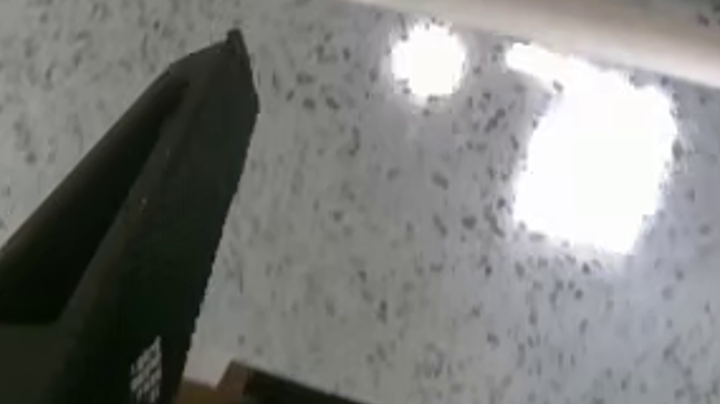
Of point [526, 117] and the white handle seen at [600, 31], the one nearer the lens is the white handle seen at [600, 31].
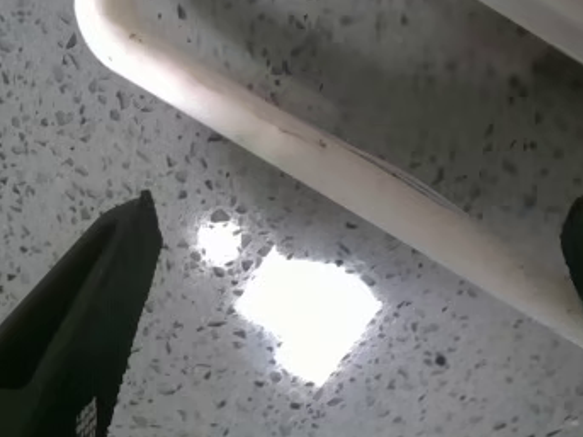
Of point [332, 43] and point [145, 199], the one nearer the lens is point [145, 199].
